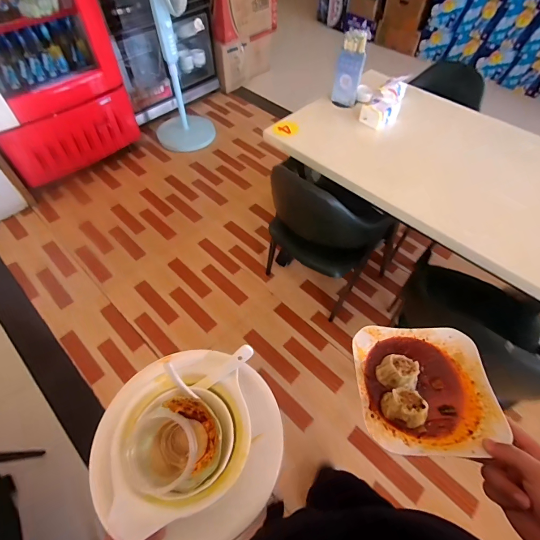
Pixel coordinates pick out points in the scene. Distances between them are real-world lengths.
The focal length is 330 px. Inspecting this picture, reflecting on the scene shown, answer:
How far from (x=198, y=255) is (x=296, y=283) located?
0.59m

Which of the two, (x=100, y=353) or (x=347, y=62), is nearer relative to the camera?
(x=347, y=62)

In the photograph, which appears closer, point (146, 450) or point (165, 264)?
point (146, 450)

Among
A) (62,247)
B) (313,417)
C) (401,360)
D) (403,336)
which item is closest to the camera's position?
(401,360)

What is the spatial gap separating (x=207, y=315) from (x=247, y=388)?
4.118 ft

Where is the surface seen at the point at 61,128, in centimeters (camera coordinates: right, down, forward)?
(-126.3, -85.7, 196.4)

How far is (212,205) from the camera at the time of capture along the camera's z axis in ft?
7.10

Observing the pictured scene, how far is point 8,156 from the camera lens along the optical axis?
1919 mm

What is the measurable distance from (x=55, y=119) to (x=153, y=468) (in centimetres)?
225.1

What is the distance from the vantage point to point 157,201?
215.4 cm

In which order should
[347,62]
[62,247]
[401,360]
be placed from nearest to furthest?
1. [401,360]
2. [347,62]
3. [62,247]

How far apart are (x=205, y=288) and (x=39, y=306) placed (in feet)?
2.86

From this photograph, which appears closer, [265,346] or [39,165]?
[265,346]

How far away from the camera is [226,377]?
1.367 ft

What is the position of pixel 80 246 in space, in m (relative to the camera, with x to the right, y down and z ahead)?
(-1.128, -0.142, 1.933)

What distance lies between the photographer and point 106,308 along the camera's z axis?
1665 millimetres

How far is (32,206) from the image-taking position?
2135 millimetres

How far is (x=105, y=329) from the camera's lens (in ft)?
5.27

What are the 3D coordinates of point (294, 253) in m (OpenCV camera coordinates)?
(0.107, -0.073, 1.422)

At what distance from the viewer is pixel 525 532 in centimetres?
32.7

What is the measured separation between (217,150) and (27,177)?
124.2 cm

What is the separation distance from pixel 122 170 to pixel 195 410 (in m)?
2.33

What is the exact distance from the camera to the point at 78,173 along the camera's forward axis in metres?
2.08
